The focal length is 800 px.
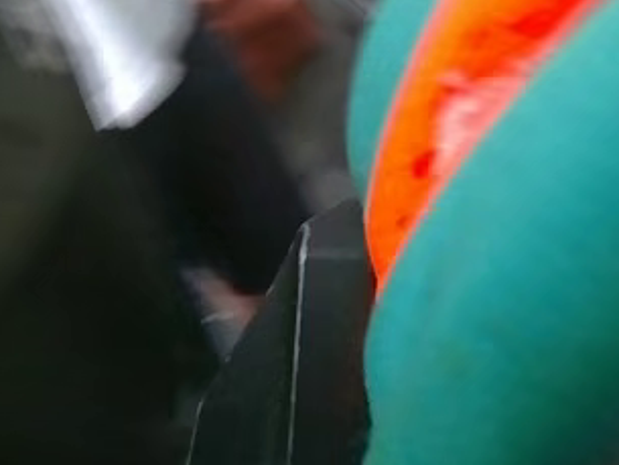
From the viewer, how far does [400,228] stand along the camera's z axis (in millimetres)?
62

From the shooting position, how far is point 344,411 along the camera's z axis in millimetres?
63

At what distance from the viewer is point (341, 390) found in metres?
0.06

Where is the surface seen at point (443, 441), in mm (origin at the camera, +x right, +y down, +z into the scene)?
(9, 14, 53)

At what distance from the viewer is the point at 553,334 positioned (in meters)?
0.05

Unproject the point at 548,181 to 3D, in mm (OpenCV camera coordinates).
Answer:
(15, -3, 48)

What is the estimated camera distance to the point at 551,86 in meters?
0.05

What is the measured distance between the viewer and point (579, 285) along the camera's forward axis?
0.05m

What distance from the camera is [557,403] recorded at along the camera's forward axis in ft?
0.16

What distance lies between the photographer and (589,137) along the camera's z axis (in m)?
0.05

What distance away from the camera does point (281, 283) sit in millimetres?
78

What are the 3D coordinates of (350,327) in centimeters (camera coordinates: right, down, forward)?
(0.4, 0.8, 6.9)
